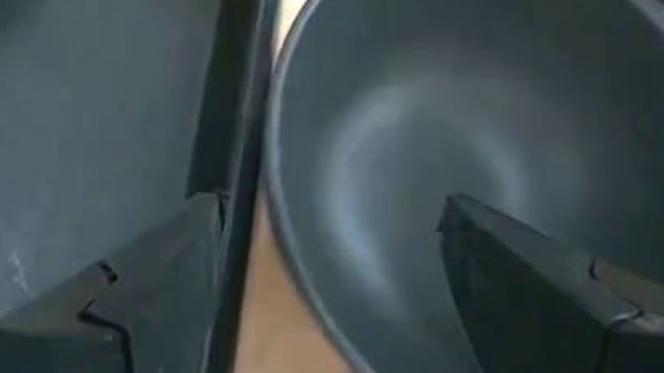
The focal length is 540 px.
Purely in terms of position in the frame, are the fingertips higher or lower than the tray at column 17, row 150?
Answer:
lower
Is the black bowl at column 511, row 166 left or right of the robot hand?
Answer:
right
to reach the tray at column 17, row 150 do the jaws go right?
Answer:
no
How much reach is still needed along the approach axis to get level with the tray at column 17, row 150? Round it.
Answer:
around 7 cm
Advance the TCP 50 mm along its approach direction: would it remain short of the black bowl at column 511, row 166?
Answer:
yes
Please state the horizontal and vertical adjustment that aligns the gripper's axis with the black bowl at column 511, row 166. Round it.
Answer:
right: 7 cm, down: 3 cm
